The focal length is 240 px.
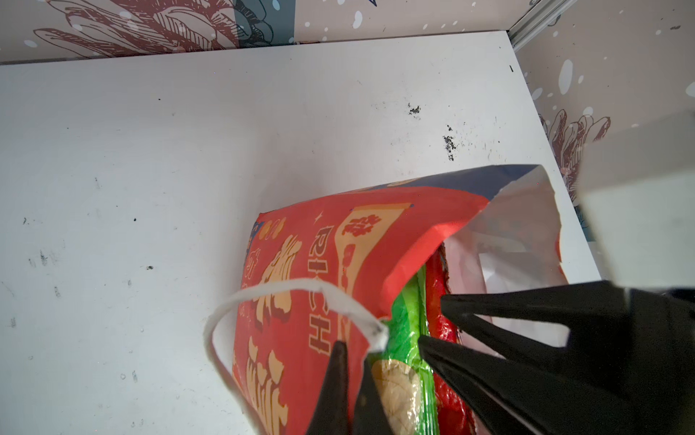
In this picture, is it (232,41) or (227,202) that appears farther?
(232,41)

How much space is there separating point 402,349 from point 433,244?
11.3 cm

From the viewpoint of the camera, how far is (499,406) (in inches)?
4.48

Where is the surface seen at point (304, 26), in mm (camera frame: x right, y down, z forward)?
(-67, -282, 397)

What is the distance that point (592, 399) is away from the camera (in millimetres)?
78

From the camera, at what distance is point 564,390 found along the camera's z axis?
0.083 m

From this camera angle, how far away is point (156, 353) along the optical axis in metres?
0.280

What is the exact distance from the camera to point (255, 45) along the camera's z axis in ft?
1.290

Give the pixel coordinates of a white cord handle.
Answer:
[286,288]

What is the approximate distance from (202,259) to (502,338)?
321 millimetres

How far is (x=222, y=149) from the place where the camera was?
33.9 centimetres

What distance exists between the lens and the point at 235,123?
350 millimetres

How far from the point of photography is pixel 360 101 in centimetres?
42.2

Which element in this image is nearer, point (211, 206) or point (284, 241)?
point (284, 241)

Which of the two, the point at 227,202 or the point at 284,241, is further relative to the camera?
the point at 227,202

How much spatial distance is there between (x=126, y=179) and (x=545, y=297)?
1.357 ft

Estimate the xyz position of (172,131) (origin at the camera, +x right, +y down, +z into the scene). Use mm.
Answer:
(-229, -100, 323)

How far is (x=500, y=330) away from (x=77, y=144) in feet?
1.496
